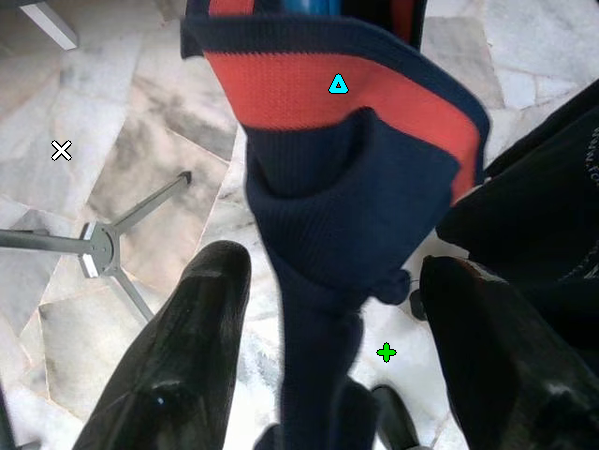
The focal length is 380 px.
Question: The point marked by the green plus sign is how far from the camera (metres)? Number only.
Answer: 0.749

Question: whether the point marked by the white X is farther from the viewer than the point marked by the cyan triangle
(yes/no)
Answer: yes

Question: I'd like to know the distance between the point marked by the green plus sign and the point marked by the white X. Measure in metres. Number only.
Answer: 0.929

